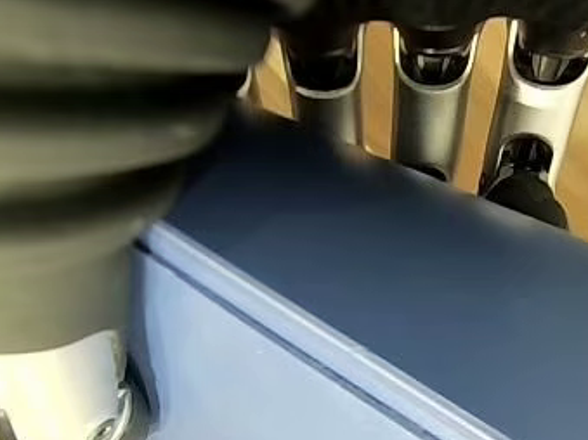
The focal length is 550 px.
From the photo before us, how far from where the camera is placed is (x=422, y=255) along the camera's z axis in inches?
2.92

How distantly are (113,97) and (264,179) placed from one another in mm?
25

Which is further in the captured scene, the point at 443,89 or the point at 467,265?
the point at 443,89

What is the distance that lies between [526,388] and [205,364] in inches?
1.63

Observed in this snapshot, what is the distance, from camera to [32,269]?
6.6 cm

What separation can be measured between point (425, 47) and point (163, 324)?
7.3 cm

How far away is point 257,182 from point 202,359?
0.026 m

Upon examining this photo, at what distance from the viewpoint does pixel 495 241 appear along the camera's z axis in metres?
0.079

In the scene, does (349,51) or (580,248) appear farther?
(349,51)

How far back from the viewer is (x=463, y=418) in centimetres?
5.5

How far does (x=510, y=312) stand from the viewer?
0.229ft

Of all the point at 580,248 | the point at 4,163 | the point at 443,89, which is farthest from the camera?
the point at 443,89

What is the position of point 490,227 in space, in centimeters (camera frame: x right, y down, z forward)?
(2.9, 0.1, 8.1)

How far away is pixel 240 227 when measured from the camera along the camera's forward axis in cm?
7.3

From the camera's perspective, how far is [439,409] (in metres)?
0.055

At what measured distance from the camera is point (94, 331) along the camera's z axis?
0.247 feet

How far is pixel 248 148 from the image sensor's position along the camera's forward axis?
0.286 ft

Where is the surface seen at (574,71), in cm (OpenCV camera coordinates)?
(5.6, -2.9, 11.3)

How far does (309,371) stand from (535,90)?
8.5 cm

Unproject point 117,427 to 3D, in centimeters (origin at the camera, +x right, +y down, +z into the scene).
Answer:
(-2.8, 3.3, 8.4)

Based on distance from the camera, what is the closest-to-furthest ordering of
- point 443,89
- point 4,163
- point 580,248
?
point 4,163 → point 580,248 → point 443,89

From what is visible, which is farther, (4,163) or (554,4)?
(554,4)
